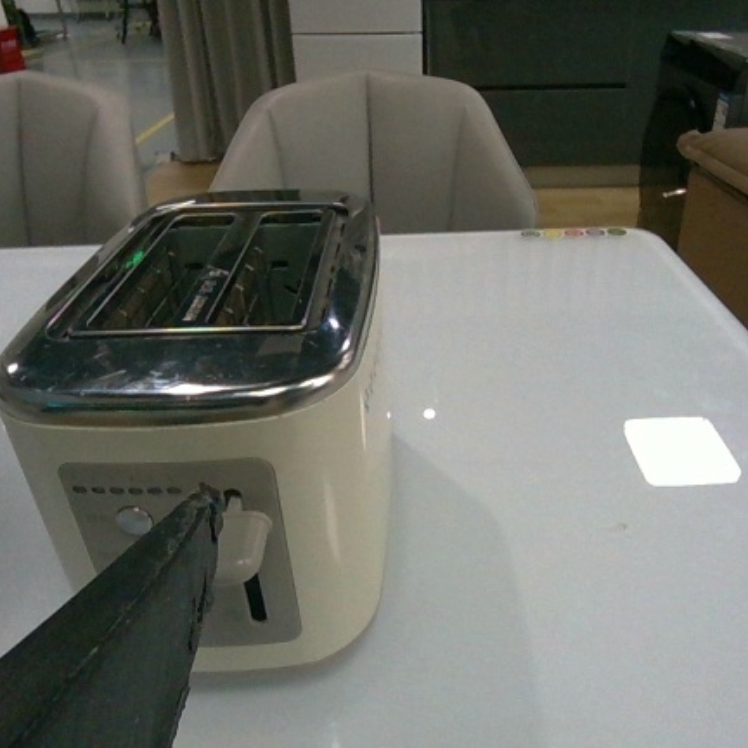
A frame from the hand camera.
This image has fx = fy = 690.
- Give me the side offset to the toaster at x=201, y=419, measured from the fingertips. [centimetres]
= left 8.9
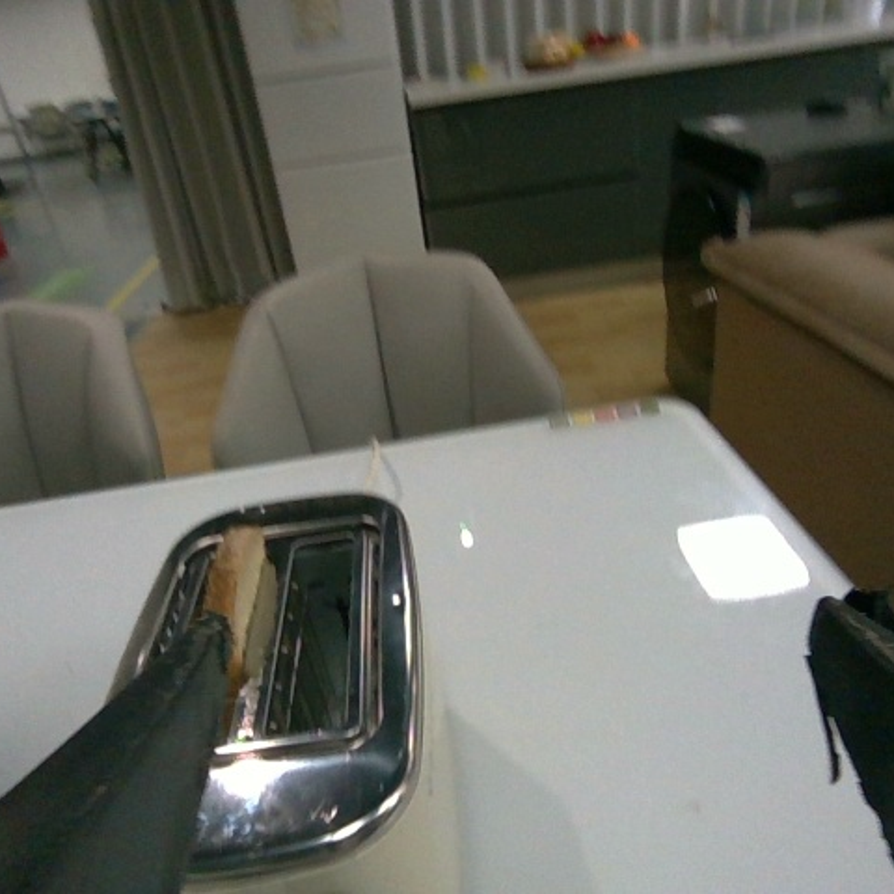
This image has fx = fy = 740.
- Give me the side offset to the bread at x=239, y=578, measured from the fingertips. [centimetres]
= left 10.2
